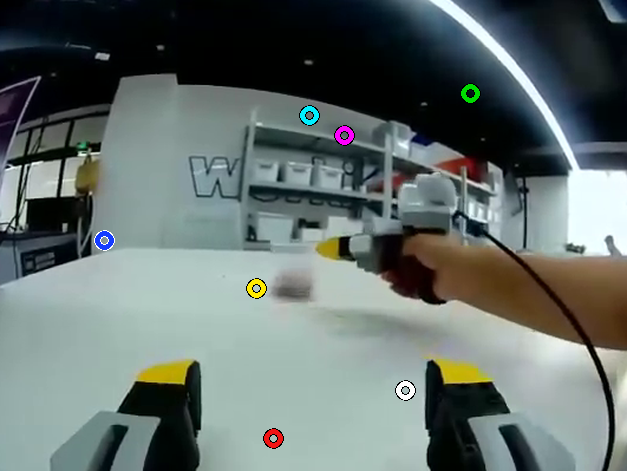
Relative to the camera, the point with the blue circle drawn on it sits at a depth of 6.4 ft.
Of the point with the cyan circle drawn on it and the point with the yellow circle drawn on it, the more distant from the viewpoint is the point with the cyan circle drawn on it.
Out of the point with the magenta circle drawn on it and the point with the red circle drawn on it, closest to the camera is the point with the red circle drawn on it.
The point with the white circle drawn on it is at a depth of 0.5 ft.
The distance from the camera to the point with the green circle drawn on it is 8.2 ft.
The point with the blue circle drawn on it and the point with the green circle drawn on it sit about 15.7 ft from each other.
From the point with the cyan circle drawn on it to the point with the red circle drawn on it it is 11.2 ft.
